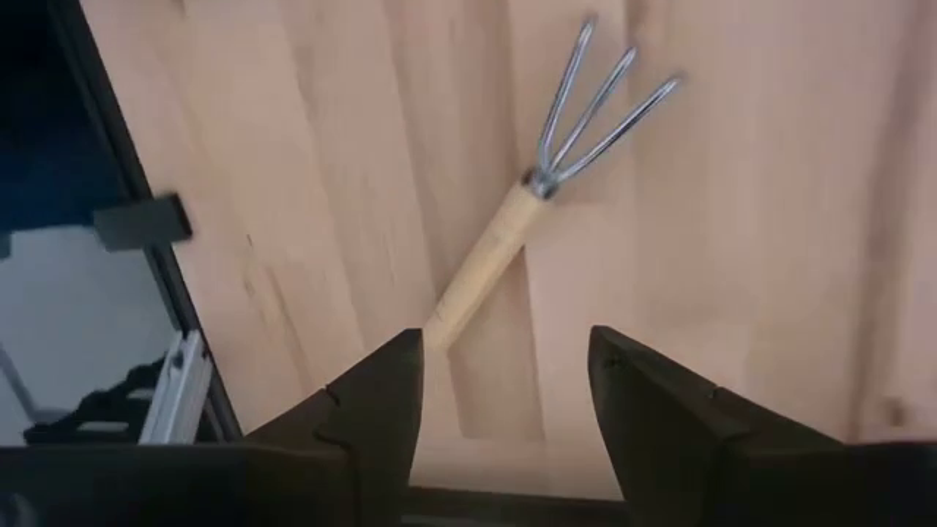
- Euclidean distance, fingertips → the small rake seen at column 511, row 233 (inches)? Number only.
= 3.6
